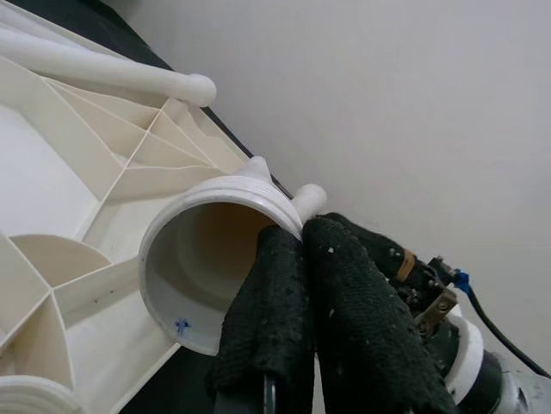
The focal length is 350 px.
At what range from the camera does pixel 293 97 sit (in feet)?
2.537

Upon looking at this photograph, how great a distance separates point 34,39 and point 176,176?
157 millimetres

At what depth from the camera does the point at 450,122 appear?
2.304ft

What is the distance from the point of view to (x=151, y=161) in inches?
13.15

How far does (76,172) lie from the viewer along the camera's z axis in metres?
0.246

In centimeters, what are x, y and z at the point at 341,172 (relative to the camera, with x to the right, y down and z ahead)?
(13.9, -7.8, 77.1)

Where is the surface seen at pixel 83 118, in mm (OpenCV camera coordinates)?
(-162, -74, 290)

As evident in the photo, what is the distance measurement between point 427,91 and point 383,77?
9.3 cm

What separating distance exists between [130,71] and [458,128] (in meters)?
0.614

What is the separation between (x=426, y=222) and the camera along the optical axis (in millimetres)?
743

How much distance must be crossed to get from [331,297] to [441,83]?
2.472ft

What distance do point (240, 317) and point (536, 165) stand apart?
80.9cm

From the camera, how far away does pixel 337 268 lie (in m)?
0.070

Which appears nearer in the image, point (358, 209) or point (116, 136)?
point (116, 136)

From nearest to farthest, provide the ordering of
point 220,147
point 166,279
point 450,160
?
1. point 166,279
2. point 220,147
3. point 450,160

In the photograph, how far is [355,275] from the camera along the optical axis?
0.067 meters

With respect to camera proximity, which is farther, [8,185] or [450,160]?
[450,160]

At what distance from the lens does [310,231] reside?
9.0cm

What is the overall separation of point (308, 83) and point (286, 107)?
0.071 metres

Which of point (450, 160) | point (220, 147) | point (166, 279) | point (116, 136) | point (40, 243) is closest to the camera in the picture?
point (166, 279)

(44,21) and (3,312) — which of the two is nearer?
(3,312)

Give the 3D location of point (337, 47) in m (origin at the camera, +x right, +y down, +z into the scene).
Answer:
(0.126, -0.339, 0.734)

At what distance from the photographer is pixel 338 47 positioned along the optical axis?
0.734 metres
